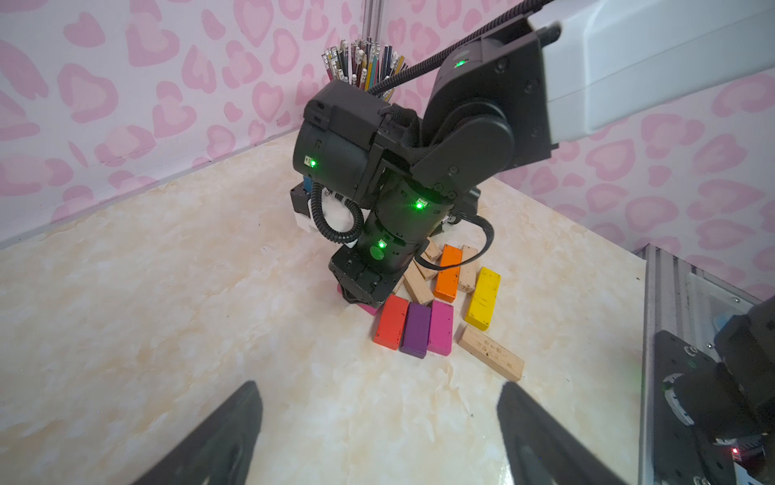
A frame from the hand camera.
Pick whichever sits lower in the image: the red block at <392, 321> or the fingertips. the fingertips
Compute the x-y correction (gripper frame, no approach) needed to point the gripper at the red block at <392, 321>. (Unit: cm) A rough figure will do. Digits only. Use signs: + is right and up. 2, -14
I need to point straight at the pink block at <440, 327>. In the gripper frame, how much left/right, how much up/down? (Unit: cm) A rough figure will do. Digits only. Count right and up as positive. 8, -16
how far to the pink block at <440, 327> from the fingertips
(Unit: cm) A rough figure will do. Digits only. 26
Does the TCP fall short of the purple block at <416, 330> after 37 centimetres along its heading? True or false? false
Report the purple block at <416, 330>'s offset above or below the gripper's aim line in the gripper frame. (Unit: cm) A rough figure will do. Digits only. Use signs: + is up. -15
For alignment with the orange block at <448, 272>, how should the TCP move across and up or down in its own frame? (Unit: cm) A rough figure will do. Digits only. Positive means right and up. 10, -13
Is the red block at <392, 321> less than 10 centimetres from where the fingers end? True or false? false
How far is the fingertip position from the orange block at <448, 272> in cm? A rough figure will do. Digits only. 31
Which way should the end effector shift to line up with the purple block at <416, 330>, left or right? right
